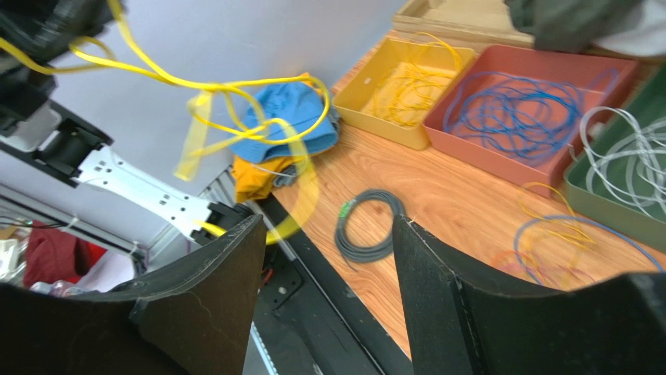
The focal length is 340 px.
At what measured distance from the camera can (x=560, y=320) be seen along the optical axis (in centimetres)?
4.4

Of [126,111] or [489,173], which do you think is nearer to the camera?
[489,173]

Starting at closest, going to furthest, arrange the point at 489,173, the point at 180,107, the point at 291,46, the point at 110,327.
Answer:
1. the point at 110,327
2. the point at 489,173
3. the point at 180,107
4. the point at 291,46

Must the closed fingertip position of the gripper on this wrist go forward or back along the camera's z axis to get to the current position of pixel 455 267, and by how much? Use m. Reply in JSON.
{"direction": "back", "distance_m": 0.063}

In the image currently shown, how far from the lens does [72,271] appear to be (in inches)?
31.44

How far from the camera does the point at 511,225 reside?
1.408ft

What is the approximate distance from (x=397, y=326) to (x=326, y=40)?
64.7 centimetres

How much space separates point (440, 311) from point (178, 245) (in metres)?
0.774

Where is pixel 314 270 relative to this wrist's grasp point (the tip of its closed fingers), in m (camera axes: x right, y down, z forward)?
(-0.023, 0.120, 0.399)

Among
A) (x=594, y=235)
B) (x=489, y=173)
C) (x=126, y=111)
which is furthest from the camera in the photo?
(x=126, y=111)

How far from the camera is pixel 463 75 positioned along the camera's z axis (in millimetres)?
531

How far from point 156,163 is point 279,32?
39.6cm

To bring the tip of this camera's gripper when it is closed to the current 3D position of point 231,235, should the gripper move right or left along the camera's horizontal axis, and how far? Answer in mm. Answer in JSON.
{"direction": "left", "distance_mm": 33}

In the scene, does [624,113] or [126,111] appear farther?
[126,111]

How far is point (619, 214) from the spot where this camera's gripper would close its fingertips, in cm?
35.6

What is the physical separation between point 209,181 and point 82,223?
272 millimetres

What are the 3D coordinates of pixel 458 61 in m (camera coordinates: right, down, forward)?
(0.227, -0.220, 0.586)

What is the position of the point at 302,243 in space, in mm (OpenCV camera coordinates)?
(-46, 100, 590)

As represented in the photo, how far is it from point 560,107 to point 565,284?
260mm

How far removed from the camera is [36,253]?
2.754ft

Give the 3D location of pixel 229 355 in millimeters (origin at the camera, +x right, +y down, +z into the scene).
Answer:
(-29, 49, 97)

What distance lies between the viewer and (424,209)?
50.3 centimetres

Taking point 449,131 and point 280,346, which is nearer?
point 280,346

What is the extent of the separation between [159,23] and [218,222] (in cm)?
40.1

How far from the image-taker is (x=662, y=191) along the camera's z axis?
36.4cm

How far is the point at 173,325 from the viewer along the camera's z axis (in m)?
0.064

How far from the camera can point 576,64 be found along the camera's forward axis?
453 mm
